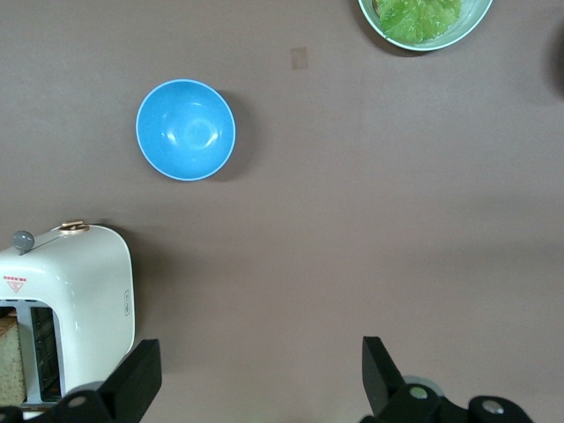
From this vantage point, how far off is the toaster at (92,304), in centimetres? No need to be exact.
44 cm
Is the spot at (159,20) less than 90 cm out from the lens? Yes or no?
Yes
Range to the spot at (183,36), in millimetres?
492 mm
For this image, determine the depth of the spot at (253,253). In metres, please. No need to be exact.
0.56 m
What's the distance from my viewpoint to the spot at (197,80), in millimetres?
505 mm
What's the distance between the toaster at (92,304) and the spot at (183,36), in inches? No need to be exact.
15 in
